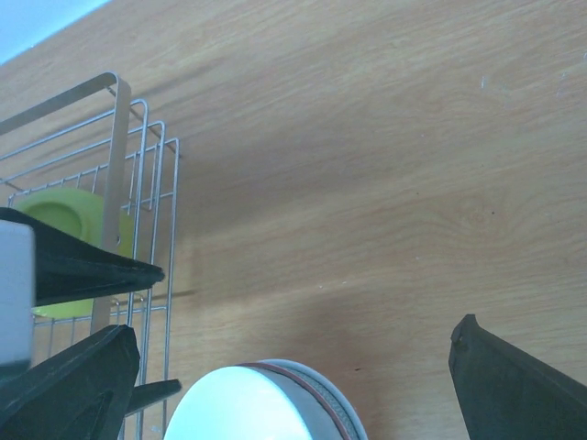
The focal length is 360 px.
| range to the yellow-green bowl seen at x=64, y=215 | 11 in. |
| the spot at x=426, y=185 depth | 11 in. |
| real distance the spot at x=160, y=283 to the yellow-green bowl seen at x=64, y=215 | 4 in. |
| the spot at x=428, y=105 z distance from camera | 12 in. |
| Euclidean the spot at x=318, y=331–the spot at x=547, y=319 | 6 in. |
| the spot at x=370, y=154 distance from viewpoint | 12 in. |
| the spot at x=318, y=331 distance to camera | 11 in. |
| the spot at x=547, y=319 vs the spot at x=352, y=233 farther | The spot at x=352, y=233. |
